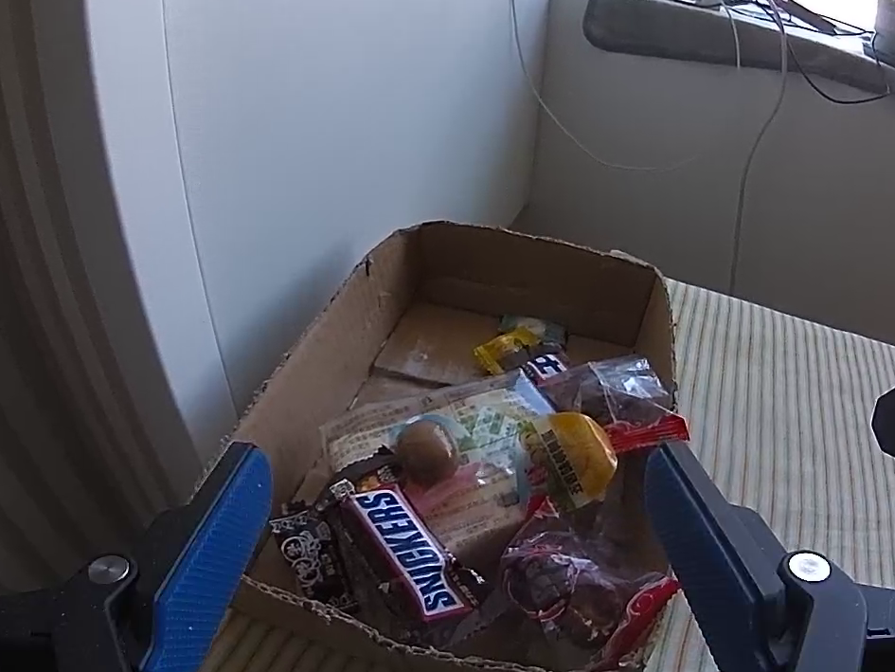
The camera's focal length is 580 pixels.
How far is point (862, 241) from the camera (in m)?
0.65
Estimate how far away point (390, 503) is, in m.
0.20
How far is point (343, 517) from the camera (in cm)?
19.8
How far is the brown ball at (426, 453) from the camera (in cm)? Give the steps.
True span: about 2.6 cm
Opposite edges: (412, 423), (440, 481)
Span in pixels = sqrt((440 - 412)^2 + (481 - 423)^2) = 64 px
Distance from the camera = focal length * true span / span in pixels = 580 * 2.6 / 64 = 23.6 cm
